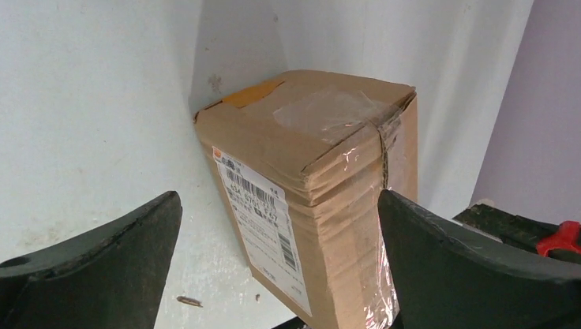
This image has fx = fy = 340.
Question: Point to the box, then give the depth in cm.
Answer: <319, 203>, 17 centimetres

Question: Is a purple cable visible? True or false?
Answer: false

